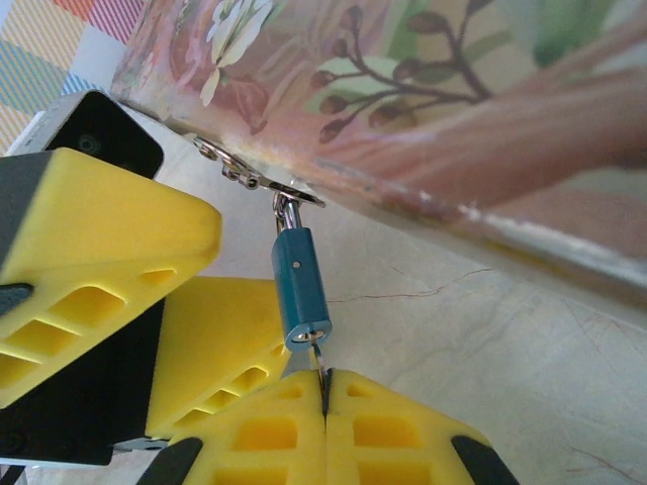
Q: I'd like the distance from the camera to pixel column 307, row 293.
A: around 93 mm
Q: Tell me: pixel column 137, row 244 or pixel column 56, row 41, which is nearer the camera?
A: pixel column 137, row 244
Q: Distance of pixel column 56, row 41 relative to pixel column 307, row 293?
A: around 717 mm
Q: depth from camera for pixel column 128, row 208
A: around 82 mm
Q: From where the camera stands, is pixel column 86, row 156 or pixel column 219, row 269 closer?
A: pixel column 86, row 156
